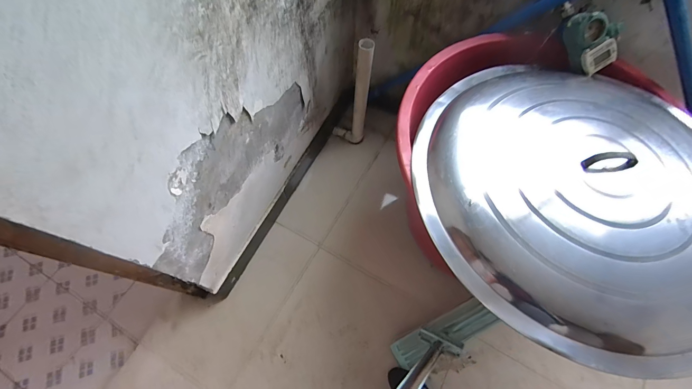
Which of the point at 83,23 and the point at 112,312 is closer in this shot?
the point at 83,23

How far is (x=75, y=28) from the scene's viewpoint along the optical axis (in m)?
0.374

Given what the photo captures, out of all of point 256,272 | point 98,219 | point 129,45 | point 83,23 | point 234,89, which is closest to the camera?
point 83,23

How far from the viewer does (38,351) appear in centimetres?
109.9

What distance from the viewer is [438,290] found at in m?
1.113

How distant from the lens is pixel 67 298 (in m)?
1.170

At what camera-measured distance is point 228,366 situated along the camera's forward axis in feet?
3.420

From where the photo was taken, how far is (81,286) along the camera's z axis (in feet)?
3.853

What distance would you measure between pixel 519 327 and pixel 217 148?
0.718 m

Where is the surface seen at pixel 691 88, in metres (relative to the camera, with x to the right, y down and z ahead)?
(0.873, -0.269, 0.789)

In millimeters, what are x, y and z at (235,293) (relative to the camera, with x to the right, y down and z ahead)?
(-398, 354, 1124)

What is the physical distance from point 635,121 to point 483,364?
0.832 metres

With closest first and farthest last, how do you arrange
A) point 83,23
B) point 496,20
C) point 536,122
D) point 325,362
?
point 83,23 < point 536,122 < point 496,20 < point 325,362

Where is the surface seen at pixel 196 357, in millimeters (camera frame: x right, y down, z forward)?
(-500, 544, 1047)

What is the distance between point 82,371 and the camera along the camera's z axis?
1080 millimetres

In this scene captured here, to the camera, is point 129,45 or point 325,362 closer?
point 129,45

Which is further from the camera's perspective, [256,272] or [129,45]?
[256,272]

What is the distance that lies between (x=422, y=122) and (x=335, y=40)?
1.610 ft

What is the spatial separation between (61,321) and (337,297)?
1.014 m

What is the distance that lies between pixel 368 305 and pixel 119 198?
857 mm

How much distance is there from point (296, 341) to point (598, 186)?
0.976 m

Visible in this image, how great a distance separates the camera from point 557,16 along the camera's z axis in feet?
2.721

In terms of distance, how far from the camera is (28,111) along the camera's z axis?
367 millimetres
